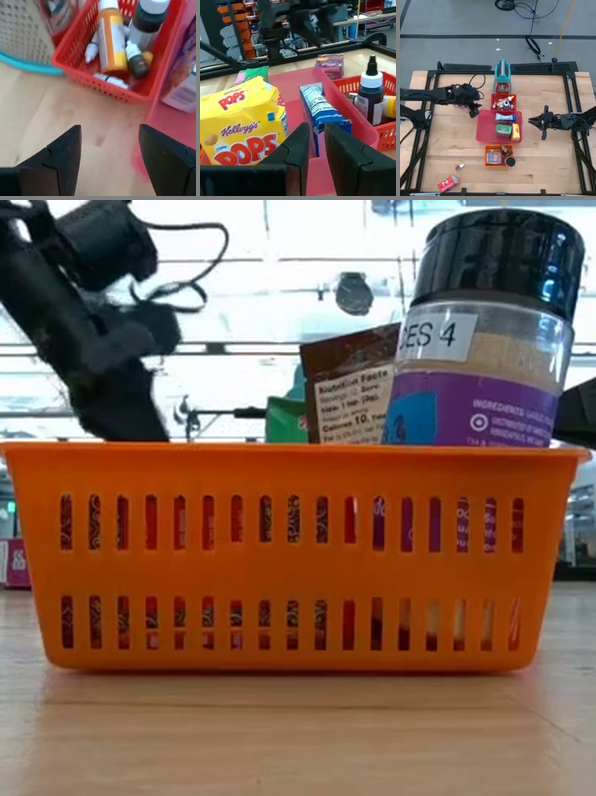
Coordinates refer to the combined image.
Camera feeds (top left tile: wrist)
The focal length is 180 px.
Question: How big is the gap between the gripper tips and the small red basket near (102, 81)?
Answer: It measures 8.1 cm.

